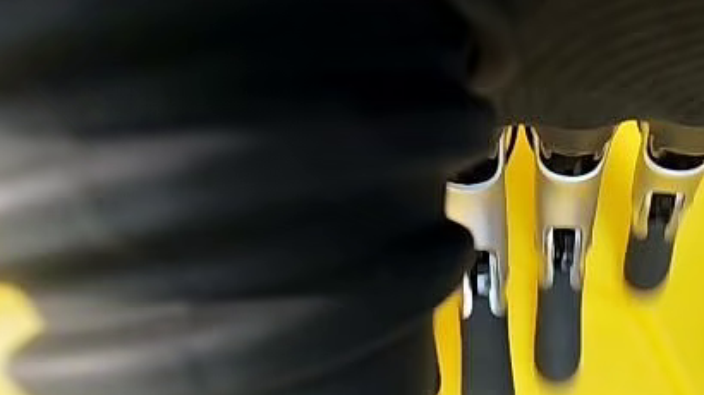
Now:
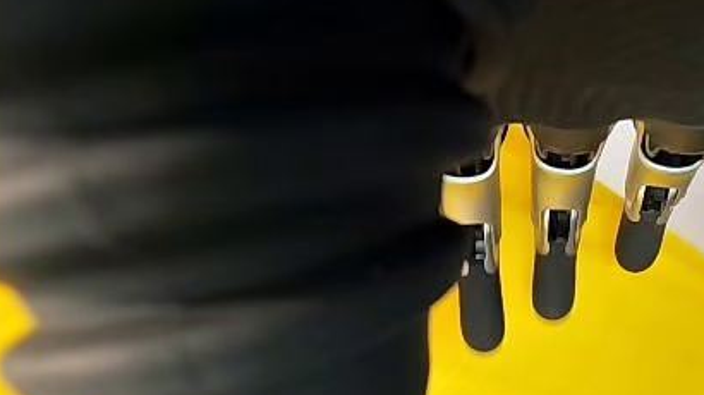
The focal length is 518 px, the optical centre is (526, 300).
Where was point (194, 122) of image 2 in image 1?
on the gripper
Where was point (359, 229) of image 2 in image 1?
on the gripper
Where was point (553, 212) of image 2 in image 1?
on the gripper
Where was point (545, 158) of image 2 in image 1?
on the gripper
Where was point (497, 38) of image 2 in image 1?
on the gripper
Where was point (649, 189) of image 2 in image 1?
on the gripper
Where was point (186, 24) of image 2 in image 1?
on the gripper
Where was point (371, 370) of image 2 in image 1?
on the gripper
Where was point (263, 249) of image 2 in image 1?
on the gripper
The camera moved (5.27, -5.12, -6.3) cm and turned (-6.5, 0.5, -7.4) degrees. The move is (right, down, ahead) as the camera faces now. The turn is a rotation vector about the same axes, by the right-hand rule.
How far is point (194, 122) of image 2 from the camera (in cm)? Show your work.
In image 1: it moves with the camera, so can't triangulate
Estimated depth: about 4.4 cm
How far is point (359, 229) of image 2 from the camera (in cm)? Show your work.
In image 1: it moves with the camera, so can't triangulate
Estimated depth: about 5.5 cm
